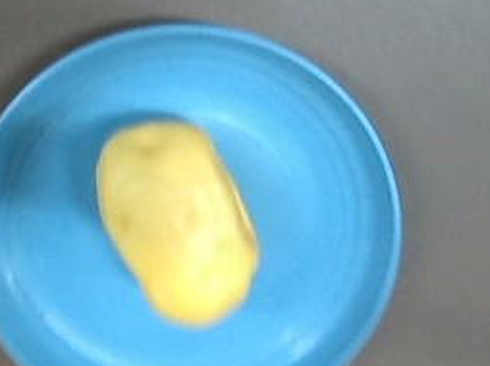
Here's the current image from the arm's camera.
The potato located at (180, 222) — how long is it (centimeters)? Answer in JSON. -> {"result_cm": 8.9}
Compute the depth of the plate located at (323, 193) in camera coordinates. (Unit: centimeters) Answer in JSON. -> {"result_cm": 34.0}
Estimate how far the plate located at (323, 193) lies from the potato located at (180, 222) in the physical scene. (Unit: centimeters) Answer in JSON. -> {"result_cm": 7.7}
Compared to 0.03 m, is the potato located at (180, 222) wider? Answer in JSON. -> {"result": true}
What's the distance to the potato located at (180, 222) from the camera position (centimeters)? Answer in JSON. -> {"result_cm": 30.2}
